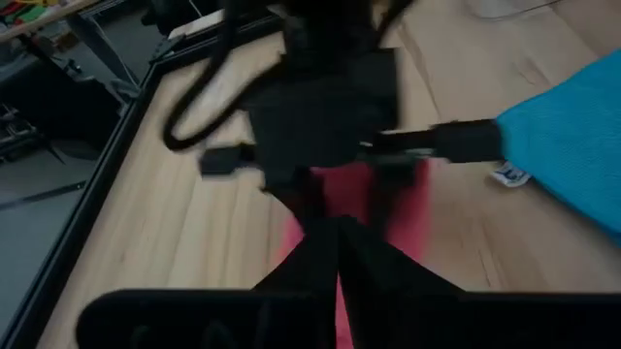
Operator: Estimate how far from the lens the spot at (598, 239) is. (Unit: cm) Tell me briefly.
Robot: Looking through the camera, the spot at (598, 239) is about 18.8 centimeters away.
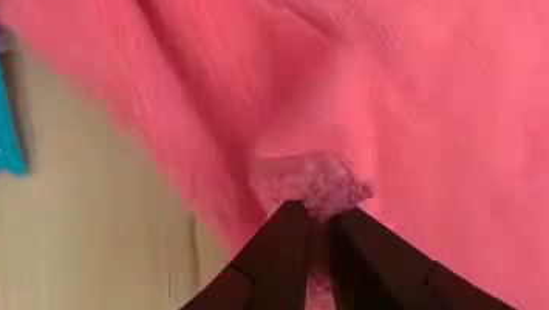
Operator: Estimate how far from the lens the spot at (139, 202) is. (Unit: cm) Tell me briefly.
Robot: Looking through the camera, the spot at (139, 202) is about 15.4 centimeters away.
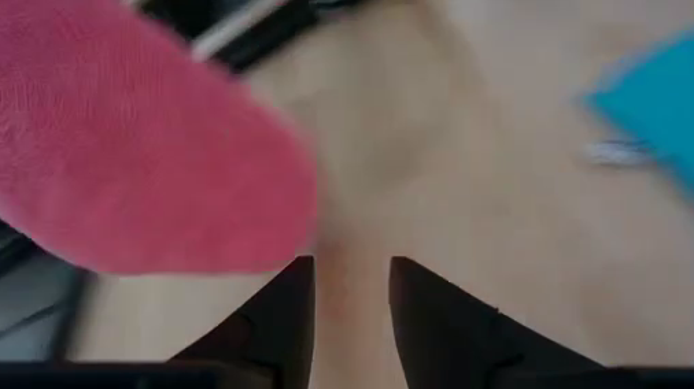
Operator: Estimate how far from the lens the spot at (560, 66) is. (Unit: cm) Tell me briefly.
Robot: Looking through the camera, the spot at (560, 66) is about 28.5 centimeters away.
